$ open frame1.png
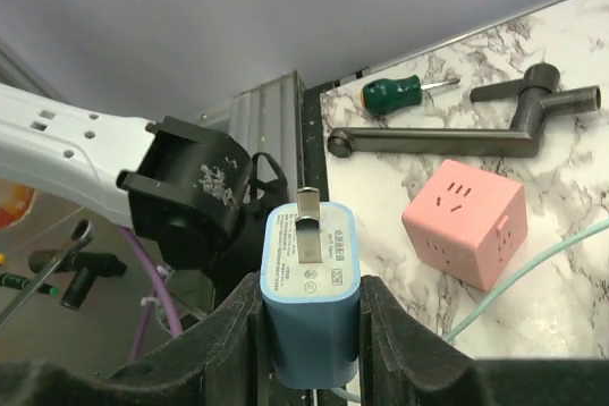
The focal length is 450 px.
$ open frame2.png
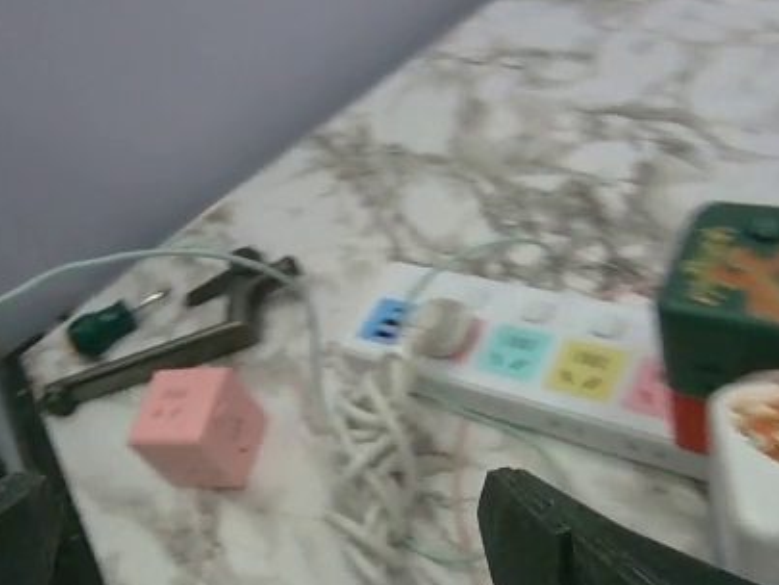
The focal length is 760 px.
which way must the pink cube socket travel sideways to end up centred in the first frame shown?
left
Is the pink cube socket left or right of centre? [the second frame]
left
